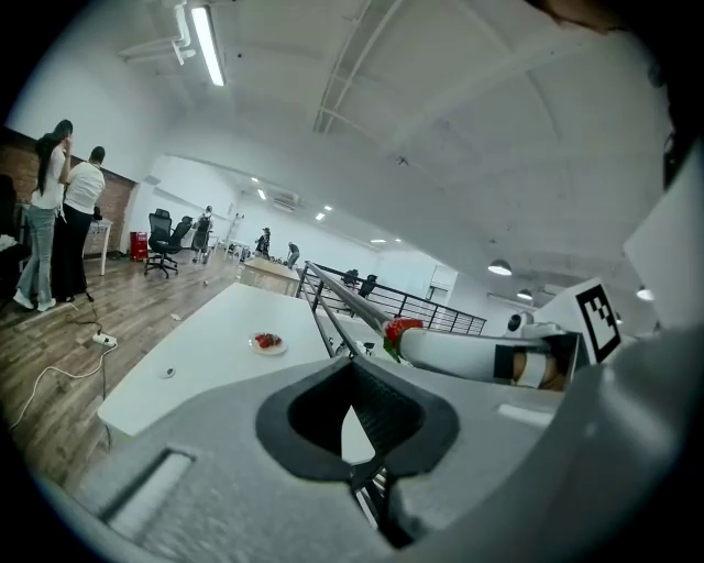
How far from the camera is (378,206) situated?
10.751 ft

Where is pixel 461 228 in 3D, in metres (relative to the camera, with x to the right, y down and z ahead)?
(3.013, -1.357, 3.942)

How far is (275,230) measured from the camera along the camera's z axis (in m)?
6.112

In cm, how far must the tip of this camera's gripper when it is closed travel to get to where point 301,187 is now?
323.9

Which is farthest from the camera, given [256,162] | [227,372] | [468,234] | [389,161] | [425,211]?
[468,234]

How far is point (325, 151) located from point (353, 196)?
1027 mm

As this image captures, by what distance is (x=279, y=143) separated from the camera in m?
2.360

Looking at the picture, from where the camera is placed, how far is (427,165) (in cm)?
251.9

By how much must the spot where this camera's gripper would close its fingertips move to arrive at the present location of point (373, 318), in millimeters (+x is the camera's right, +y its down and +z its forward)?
(83, 110, 544)

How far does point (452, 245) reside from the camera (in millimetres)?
4126

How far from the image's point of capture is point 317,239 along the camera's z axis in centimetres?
667.9

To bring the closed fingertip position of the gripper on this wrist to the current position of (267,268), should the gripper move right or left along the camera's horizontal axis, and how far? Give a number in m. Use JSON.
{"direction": "left", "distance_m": 1.211}

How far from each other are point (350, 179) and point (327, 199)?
61.0cm

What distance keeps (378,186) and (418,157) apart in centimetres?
95.4

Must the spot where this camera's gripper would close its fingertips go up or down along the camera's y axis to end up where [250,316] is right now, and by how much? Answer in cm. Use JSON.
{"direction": "down", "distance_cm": 14.0}

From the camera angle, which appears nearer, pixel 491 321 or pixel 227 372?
pixel 227 372

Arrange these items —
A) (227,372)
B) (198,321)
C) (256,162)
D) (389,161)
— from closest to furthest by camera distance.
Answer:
(227,372), (198,321), (256,162), (389,161)

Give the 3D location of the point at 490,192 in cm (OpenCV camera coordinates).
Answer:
(260.0, -159.0, 236.2)

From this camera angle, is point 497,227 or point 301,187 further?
point 497,227

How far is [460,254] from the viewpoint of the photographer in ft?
14.190

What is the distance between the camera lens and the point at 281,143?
2.367m

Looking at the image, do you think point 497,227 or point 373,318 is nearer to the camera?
point 373,318

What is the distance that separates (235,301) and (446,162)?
3398 mm

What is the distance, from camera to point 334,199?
2.993m

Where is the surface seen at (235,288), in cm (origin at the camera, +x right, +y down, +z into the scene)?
(-79.6, 7.5, 101.7)

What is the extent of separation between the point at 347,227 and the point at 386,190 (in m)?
3.718

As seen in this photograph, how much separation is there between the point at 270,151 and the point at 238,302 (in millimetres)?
2941
